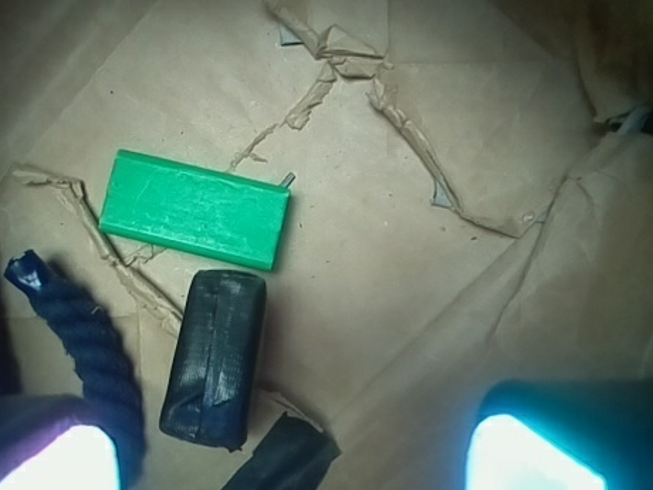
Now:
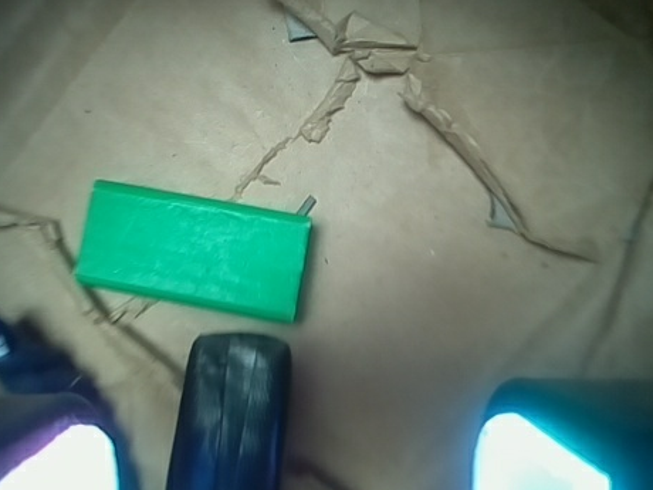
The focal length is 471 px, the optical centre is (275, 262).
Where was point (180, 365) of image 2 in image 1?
[180, 301]
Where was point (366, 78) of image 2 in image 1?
[341, 80]
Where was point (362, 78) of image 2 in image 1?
[338, 80]
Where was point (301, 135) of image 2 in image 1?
[286, 123]
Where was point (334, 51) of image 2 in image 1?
[316, 56]
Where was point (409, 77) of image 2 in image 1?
[375, 81]
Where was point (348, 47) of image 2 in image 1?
[328, 53]
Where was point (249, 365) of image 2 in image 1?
[235, 293]
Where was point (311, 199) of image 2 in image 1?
[291, 175]
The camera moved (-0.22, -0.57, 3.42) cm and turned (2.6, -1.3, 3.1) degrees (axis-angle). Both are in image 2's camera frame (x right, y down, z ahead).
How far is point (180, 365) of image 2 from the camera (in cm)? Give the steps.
Same point in image 1: (180, 301)
Lens distortion: small
Without the rotation = (180, 301) rotated by (-2.6, 1.3, -3.1) degrees = (193, 327)
Shift in y = 327 - 365 = -38 px
Pixels from centre = 327 - 262 = 65 px
Depth = (focal length · move down - pixels from centre · move ahead) / shift = (471 · (-0.57) - 65 · 3.42) / (-38) = (-268.47 - 222.3) / (-38) = -490.77 / (-38) = 12.9 cm
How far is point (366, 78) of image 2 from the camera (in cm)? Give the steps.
Same point in image 1: (341, 80)
Lens distortion: small
Without the rotation = (341, 80) rotated by (-2.6, 1.3, -3.1) degrees = (342, 100)
Shift in x = 342 - 366 = -24 px
Pixels from centre = 342 - 275 = 67 px
Depth = (focal length · move right - pixels from centre · move ahead) / shift = (471 · (-0.22) - 67 · 3.42) / (-24) = (-103.62 - 229.14) / (-24) = -332.76 / (-24) = 13.9 cm
